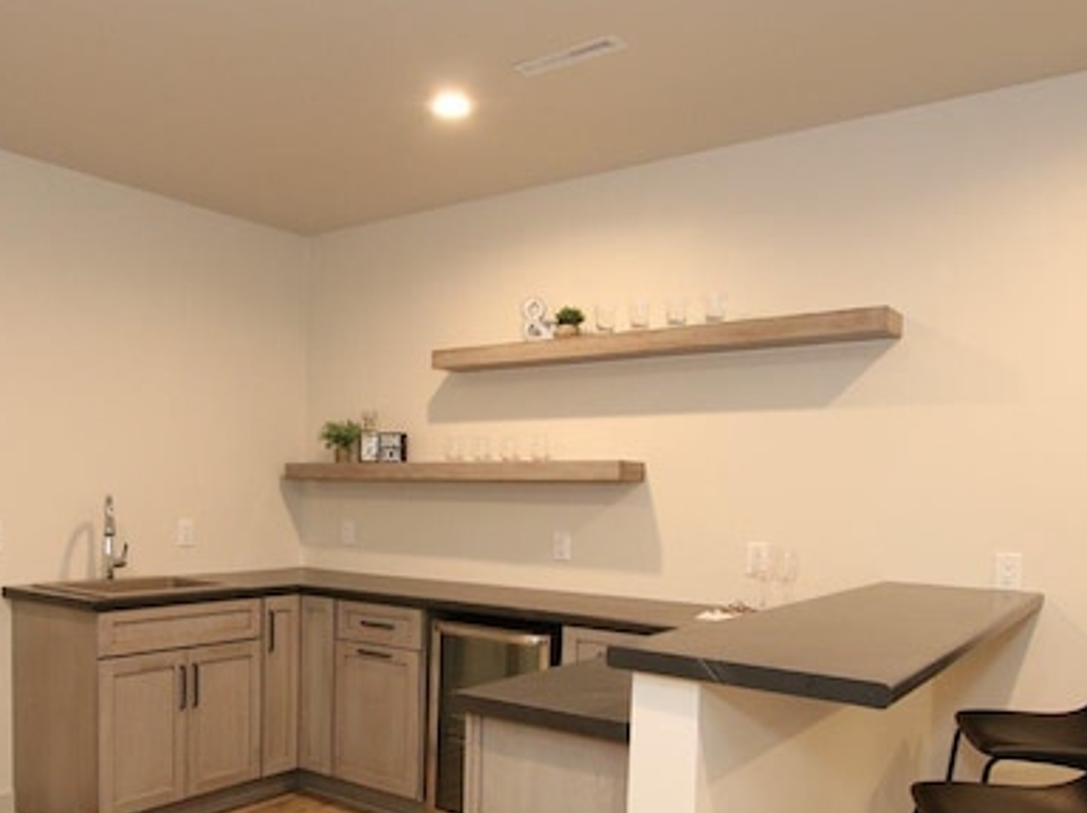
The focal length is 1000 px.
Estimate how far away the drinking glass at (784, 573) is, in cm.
349.2
